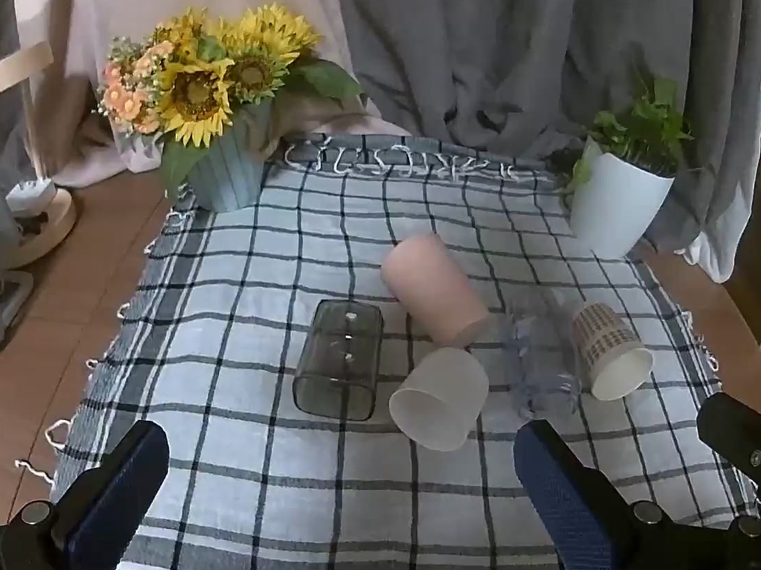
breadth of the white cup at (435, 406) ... 82 mm
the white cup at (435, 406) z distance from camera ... 298 mm
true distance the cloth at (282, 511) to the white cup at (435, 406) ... 139 mm
